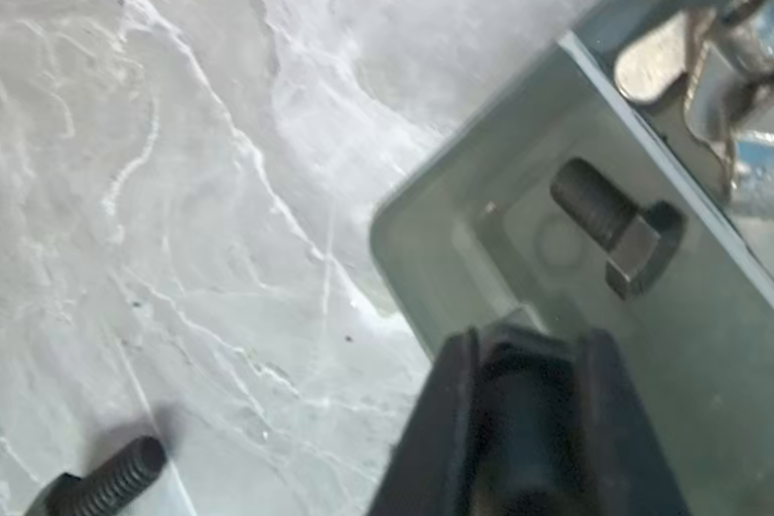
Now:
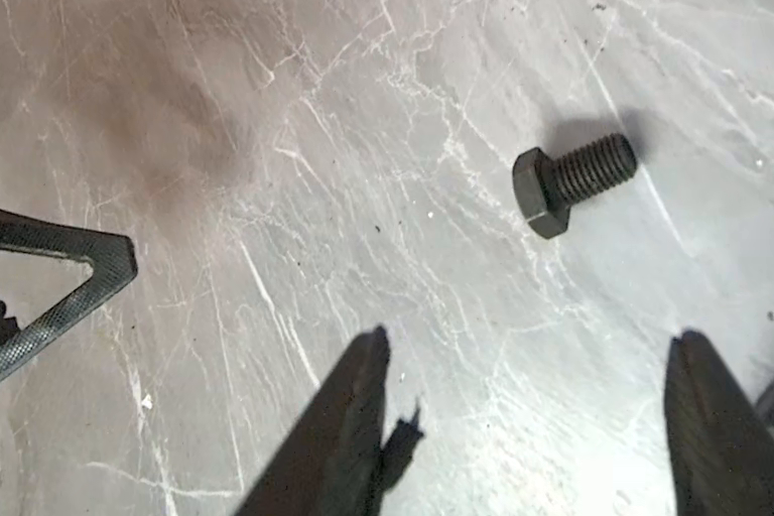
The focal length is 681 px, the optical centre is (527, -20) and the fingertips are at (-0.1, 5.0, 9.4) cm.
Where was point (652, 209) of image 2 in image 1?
[180, 506]
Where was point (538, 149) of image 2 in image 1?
[67, 474]
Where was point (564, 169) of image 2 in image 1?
[82, 493]
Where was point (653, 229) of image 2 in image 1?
out of view
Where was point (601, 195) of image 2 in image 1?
[132, 506]
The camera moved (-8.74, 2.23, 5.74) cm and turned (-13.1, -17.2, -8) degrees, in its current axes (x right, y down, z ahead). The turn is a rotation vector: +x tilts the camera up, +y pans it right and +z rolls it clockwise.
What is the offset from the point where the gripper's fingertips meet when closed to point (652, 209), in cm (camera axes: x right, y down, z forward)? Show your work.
Same point in image 1: (180, 506)
Lens distortion: small
Corrected for the turn = (180, 506) rotated by (13.1, 17.2, 8) degrees = (390, 227)
Parallax in x = 390 - 652 = -262 px
Pixels from centre = 390 - 527 = -137 px
Depth = (focal length · move right - pixels from centre · move ahead) / parallax = (681 · (-8.74) - (-137) · 5.74) / (-262) = (-5951.94 - (-786.38)) / (-262) = -5165.56 / (-262) = 19.7 cm
Right of the camera ≈ 3.6 cm
Down from the camera ≈ 6.2 cm
From the fingertips = (right, down, depth) - fingertips = (3.6, 6.2, 19.7) - (-0.1, 5.0, 9.4) = (3.7, 1.2, 10.3) cm
Would closing now pinch that exact spot? no
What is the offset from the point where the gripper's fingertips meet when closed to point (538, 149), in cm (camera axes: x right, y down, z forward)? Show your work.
Same point in image 1: (67, 474)
Lens distortion: small
Corrected for the turn = (67, 474) rotated by (13.1, 17.2, 8) degrees = (314, 182)
Parallax in x = 314 - 538 = -224 px
Pixels from centre = 314 - 527 = -213 px
Depth = (focal length · move right - pixels from centre · move ahead) / parallax = (681 · (-8.74) - (-213) · 5.74) / (-224) = (-5951.94 - (-1222.62)) / (-224) = -4729.32 / (-224) = 21.1 cm
Right of the camera ≈ 0.4 cm
Down from the camera ≈ 4.9 cm
From the fingertips = (right, down, depth) - fingertips = (0.4, 4.9, 21.1) - (-0.1, 5.0, 9.4) = (0.5, -0.1, 11.7) cm
Would closing now pinch that exact spot? no
